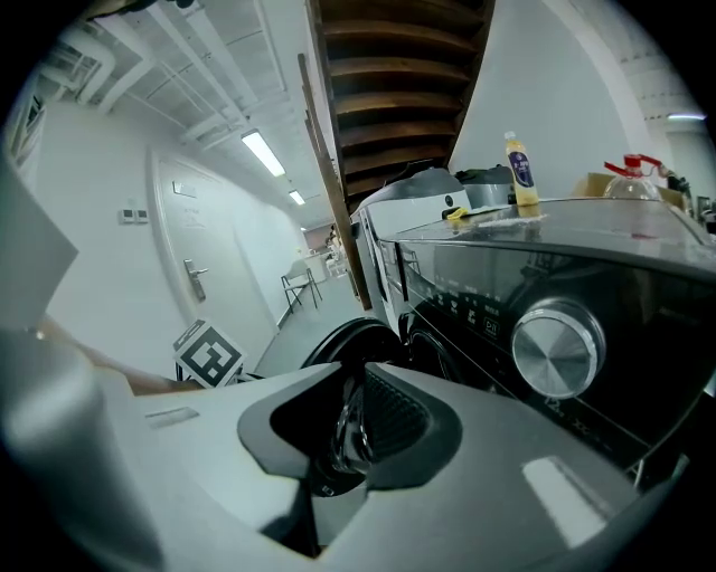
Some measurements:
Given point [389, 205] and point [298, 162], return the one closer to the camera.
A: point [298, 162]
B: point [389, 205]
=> B
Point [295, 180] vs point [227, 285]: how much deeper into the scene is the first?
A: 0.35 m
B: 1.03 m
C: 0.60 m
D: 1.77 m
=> D
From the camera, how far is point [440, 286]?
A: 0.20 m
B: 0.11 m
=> A
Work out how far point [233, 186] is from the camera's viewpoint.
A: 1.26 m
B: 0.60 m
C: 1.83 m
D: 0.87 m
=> C
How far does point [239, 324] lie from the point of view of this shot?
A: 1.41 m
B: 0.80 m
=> A
